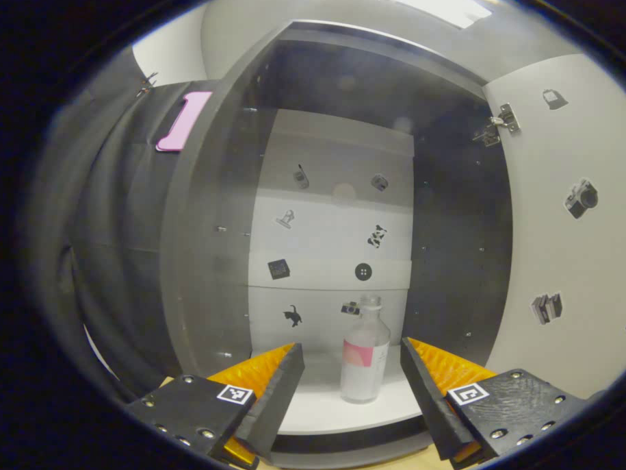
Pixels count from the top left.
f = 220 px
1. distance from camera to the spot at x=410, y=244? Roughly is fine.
483 millimetres
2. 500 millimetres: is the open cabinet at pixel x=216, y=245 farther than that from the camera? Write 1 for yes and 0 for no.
0
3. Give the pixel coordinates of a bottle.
x=364, y=351
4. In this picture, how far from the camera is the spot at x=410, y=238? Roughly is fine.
484 millimetres
